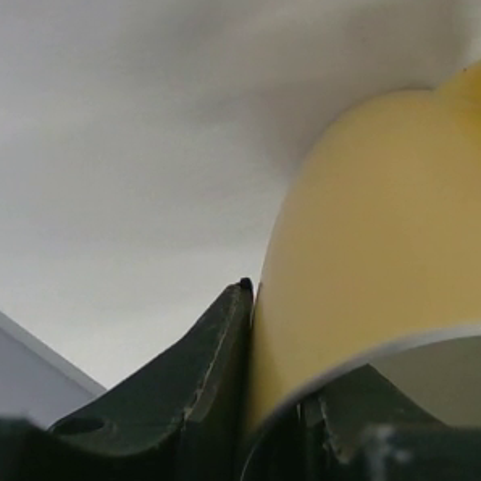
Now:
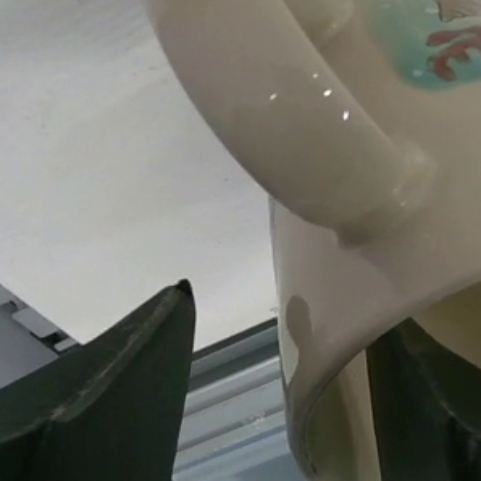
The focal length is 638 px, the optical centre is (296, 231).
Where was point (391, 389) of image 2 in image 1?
on the gripper
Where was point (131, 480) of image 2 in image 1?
on the gripper
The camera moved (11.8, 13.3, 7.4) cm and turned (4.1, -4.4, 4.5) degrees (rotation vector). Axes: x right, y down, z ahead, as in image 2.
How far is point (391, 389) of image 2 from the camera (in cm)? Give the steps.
Same point in image 1: it moves with the camera, so can't triangulate
Estimated depth: about 10.4 cm
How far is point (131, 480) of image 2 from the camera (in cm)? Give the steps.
Same point in image 1: it moves with the camera, so can't triangulate
Estimated depth: about 9.7 cm
